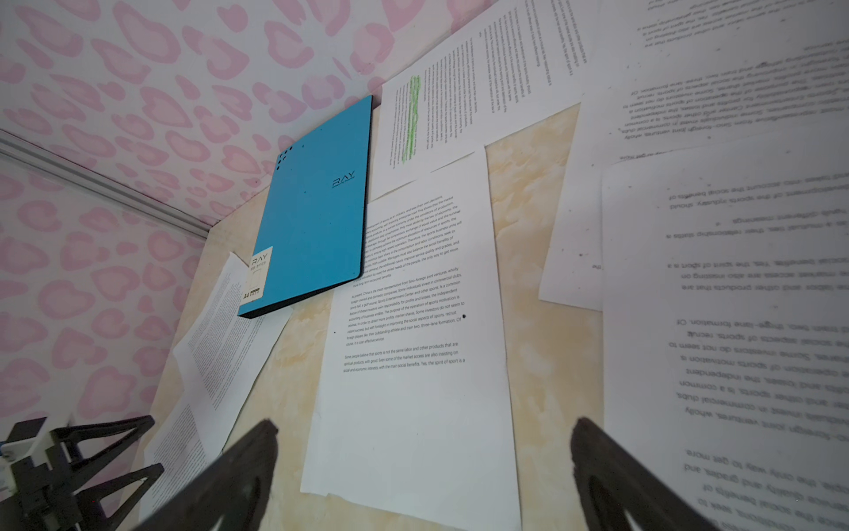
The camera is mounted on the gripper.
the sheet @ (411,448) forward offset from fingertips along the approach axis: 8.9 cm.
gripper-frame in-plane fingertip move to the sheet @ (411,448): Left: 0.6 cm, then down: 14.1 cm.
